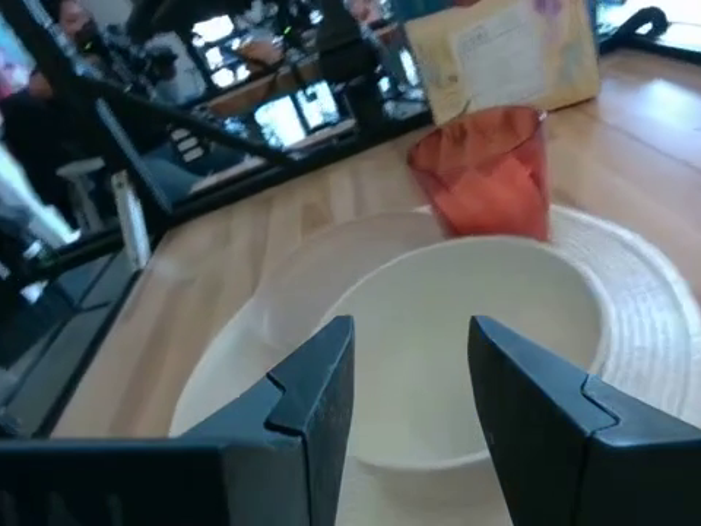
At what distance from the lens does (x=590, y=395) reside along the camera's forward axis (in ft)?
0.217

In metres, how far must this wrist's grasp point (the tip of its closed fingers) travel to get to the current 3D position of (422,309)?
0.191

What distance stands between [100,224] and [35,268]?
5.09 inches

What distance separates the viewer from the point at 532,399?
0.071 meters

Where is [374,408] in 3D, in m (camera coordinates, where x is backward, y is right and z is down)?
(-0.276, 0.014, 0.085)

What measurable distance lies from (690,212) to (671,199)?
24 mm

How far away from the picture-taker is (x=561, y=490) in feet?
0.209

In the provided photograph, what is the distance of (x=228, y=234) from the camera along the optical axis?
2.118 feet

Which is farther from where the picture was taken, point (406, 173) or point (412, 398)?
point (406, 173)

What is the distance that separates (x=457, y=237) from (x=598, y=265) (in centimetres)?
10.5

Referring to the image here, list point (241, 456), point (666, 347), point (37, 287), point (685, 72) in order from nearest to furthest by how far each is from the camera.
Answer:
point (241, 456) → point (666, 347) → point (685, 72) → point (37, 287)

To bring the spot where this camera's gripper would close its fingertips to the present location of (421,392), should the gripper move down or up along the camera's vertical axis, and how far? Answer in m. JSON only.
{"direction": "down", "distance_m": 0.061}

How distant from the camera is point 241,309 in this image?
0.464m

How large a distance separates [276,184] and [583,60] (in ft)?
1.460

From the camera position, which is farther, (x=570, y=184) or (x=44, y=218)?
(x=44, y=218)

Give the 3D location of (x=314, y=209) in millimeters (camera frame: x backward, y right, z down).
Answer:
(-601, -44, -67)

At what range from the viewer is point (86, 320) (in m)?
0.600

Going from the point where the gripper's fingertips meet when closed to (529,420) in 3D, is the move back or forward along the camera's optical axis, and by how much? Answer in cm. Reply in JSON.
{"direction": "back", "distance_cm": 3.6}

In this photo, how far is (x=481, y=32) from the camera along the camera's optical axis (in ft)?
1.668

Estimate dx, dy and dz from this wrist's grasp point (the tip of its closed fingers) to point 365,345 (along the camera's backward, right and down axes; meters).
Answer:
(-0.175, -0.007, 0.030)

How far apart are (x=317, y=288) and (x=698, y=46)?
511 millimetres

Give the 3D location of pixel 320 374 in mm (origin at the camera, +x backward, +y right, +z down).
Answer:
(-76, -5, 18)

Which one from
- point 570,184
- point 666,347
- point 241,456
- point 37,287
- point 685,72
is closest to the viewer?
point 241,456

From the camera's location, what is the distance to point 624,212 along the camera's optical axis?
0.361 metres

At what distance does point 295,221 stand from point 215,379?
0.834ft

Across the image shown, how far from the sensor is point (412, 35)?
51.5 centimetres
